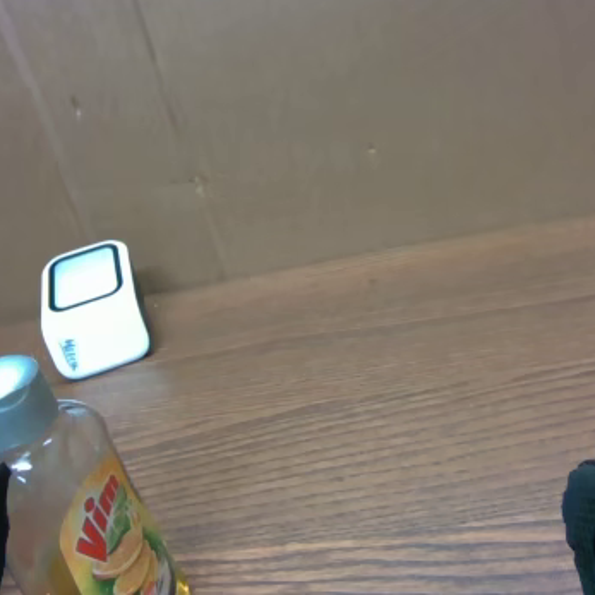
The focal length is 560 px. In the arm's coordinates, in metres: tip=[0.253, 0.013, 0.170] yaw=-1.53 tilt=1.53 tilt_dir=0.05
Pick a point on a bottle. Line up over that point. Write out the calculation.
Bottle: pixel (86, 544)
Where the gripper would land: below the picture
Offset right in the picture ≈ -0.111 m
Offset up in the picture ≈ 0.080 m
Picture right, in the arm's axes = (cos(yaw), sin(yaw)) = (cos(-1.53), sin(-1.53)) = (0.041, -0.999)
Picture up, in the arm's axes = (-sin(yaw), cos(yaw)) = (0.999, 0.041)
Move = offset right * picture right + offset up * picture up = -0.111 * (0.041, -0.999) + 0.080 * (0.999, 0.041) = (0.075, 0.114) m
Target = tip + move = (0.253, 0.013) + (0.075, 0.114) = (0.328, 0.127) m
Distance to move = sqrt(0.075^2 + 0.114^2) = 0.136 m
Lined up to begin with (within 0.02 m)? 0.136 >= 0.02, so no
